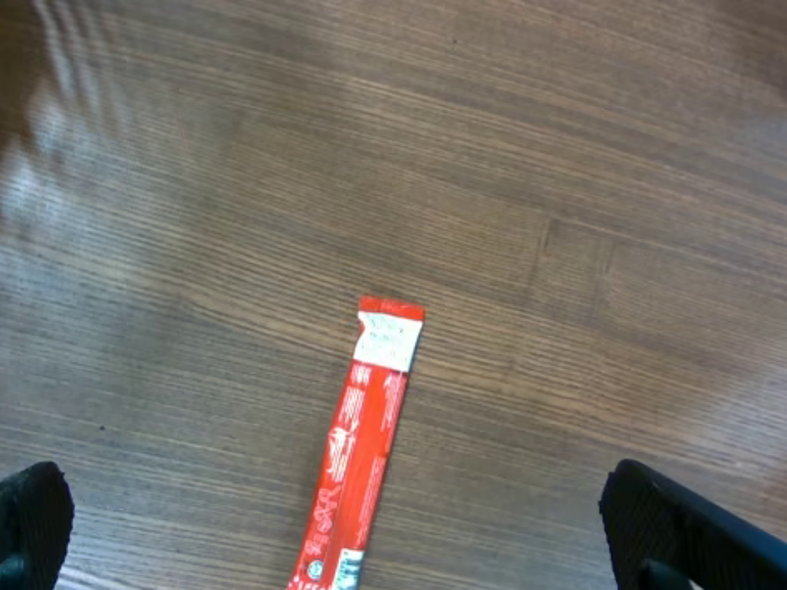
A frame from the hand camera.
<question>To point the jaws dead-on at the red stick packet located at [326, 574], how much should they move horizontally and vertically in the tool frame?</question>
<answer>0.5cm left, then 14.2cm down</answer>
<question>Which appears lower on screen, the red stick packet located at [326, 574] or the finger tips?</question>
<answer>the red stick packet located at [326, 574]</answer>
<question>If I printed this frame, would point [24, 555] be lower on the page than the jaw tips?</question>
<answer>yes</answer>
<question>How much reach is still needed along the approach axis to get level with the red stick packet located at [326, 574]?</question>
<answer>~9.0cm</answer>
